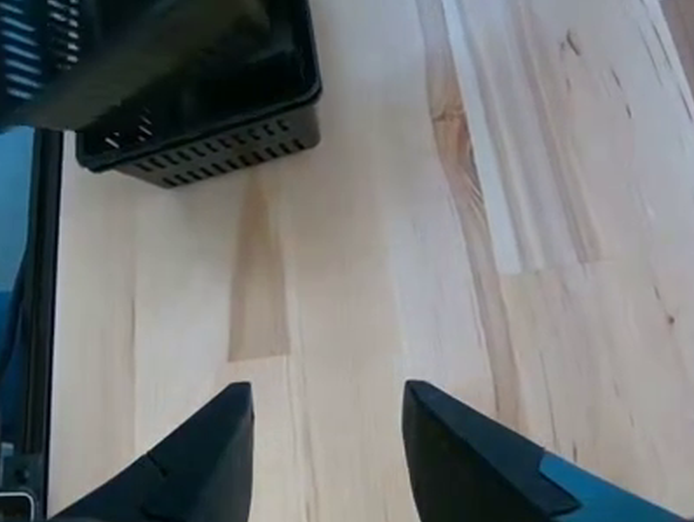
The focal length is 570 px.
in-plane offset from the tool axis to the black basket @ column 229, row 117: left 3.3 cm, up 4.7 cm
